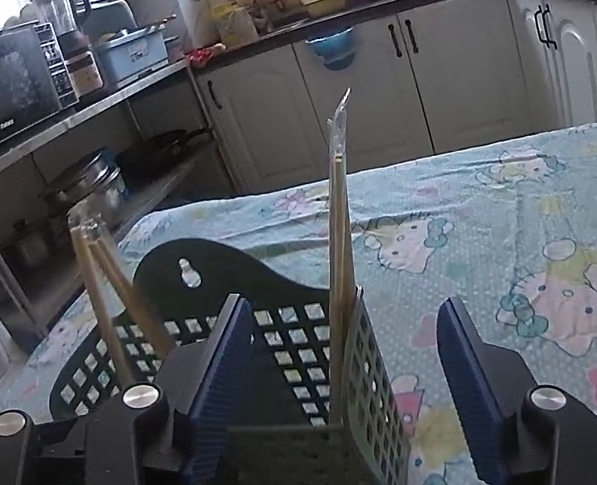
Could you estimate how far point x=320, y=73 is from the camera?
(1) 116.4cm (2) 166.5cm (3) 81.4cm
2
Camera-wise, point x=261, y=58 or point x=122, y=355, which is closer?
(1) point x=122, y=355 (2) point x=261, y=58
1
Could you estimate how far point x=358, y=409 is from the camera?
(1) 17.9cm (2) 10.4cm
1
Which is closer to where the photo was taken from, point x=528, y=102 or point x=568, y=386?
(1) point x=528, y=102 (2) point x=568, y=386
2
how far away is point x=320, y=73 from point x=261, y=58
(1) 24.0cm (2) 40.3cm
1
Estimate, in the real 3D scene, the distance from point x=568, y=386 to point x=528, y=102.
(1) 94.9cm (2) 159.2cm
2
